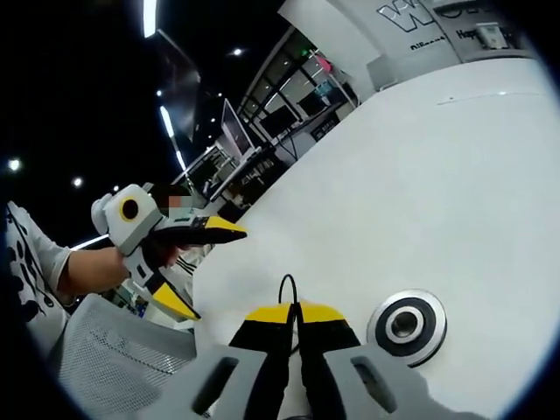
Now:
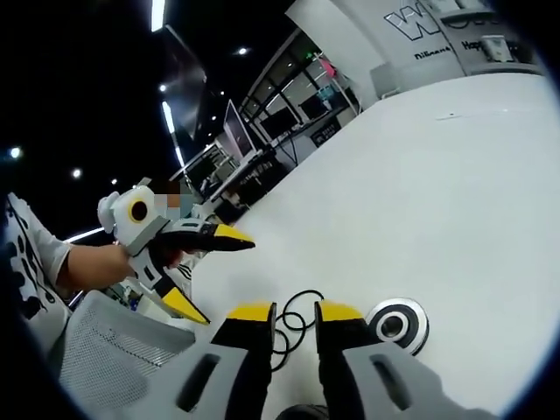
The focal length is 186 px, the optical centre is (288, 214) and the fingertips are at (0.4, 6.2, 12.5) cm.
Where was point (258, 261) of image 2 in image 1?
[258, 256]
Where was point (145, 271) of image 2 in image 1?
[138, 269]
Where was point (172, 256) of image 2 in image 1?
[167, 254]
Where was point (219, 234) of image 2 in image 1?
[210, 226]
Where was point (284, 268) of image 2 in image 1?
[284, 261]
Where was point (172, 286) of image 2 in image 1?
[163, 282]
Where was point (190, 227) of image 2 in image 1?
[182, 221]
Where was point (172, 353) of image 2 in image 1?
[173, 356]
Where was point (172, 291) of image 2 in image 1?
[162, 287]
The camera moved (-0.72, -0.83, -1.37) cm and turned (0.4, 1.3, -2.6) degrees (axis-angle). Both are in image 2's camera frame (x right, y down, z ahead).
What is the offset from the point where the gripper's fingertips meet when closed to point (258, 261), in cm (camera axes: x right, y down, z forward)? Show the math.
In image 1: (258, 256)
Lens distortion: small
With the camera's turn undone = (258, 256) rotated by (-0.4, -1.3, 2.6) degrees = (252, 256)
Shift in x = 252 − 258 = -6 px, too small to triangulate
Estimated depth ≈ 27.7 cm
Right of the camera ≈ -4.6 cm
Down from the camera ≈ 7.1 cm
From the fingertips = (right, down, depth) − fingertips = (-4.6, 7.1, 27.7) − (0.4, 6.2, 12.5) = (-5.0, 0.9, 15.2) cm
Between the fingers? no
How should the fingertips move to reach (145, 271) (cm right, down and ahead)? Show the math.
In image 1: (138, 269)
Lens distortion: too large to triangulate
Estimated depth ≈ 15.1 cm
Right of the camera ≈ -15.6 cm
Down from the camera ≈ 6.2 cm
From the fingertips = (right, down, depth) − fingertips = (-15.6, 6.2, 15.1) − (0.4, 6.2, 12.5) = (-16.0, 0.0, 2.6) cm
Between the fingers? no
